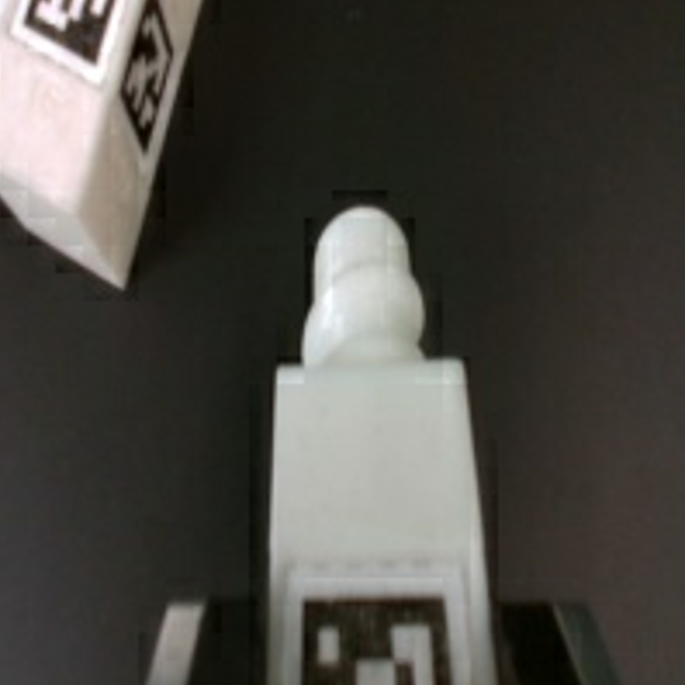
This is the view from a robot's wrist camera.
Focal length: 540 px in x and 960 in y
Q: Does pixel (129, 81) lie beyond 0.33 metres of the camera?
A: Nope.
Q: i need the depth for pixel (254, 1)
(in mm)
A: 170 millimetres.
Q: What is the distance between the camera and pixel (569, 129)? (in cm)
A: 16.5 centimetres.
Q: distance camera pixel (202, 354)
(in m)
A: 0.150 metres.
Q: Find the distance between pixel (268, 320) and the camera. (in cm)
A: 15.3 centimetres.
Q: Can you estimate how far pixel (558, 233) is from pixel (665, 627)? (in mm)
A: 65 millimetres.
